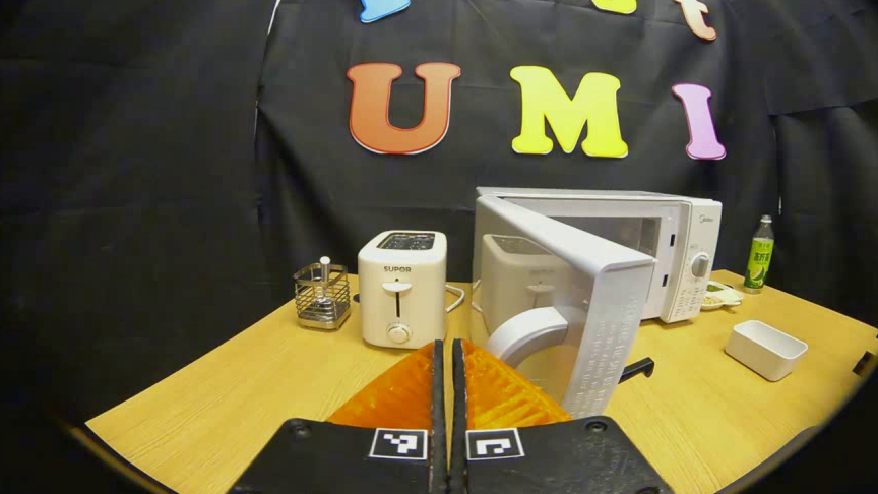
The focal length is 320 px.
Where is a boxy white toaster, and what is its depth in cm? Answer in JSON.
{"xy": [401, 256], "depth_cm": 38.9}
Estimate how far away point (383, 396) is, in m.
0.092
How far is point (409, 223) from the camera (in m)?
0.803
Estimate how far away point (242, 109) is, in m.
0.675
